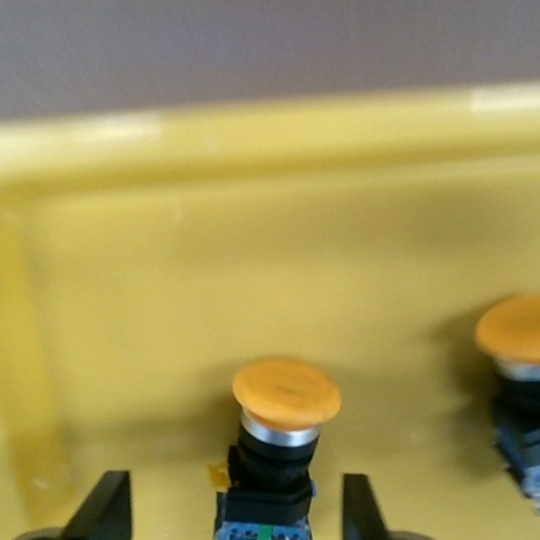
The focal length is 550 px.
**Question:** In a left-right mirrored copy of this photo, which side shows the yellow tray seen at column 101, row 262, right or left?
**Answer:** right

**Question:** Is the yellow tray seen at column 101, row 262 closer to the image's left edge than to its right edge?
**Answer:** yes

